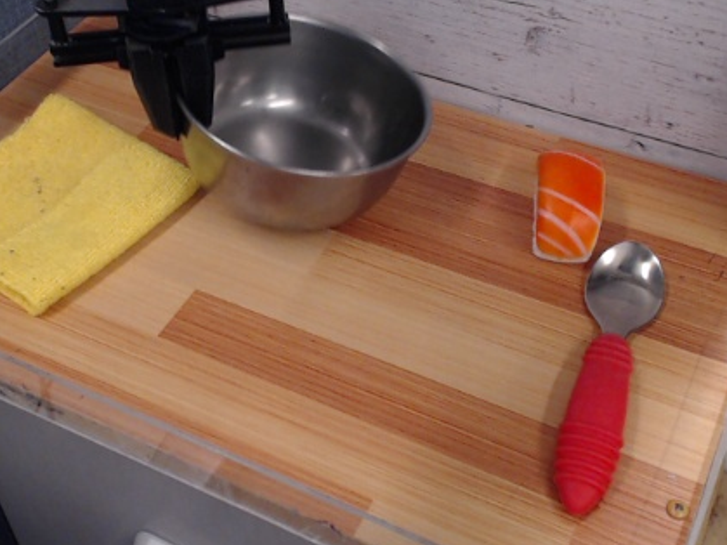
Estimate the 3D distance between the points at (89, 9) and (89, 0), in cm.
0.6
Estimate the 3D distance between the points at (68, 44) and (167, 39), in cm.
4.1
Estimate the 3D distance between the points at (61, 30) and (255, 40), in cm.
8.1
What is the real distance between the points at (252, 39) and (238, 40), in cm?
0.6
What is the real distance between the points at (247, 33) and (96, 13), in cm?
6.3
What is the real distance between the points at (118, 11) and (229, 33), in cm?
4.8
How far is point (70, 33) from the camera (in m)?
0.446
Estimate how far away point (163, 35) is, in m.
0.443
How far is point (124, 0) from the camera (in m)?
0.429
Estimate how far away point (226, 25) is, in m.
0.447
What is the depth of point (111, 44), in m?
0.443
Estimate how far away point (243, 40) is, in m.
0.451
